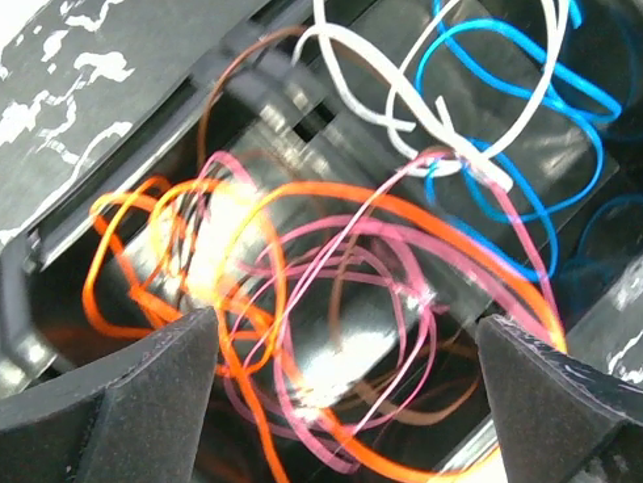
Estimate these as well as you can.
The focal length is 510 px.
The spot at pixel (68, 301) and the spot at pixel (181, 432): which of them is farther from the lens? Answer in a sentence. Checking the spot at pixel (68, 301) against the spot at pixel (181, 432), the farther from the camera turns out to be the spot at pixel (68, 301).
How far does the spot at pixel (457, 197) lie from the point of view of this shot in cm? Answer in a sentence. From where the picture was taken, the spot at pixel (457, 197) is about 24.7 centimetres away.
How far into the scene is the spot at pixel (110, 253), counting from the camera in cm? Answer in a sentence. The spot at pixel (110, 253) has a depth from the camera of 23.5 centimetres.
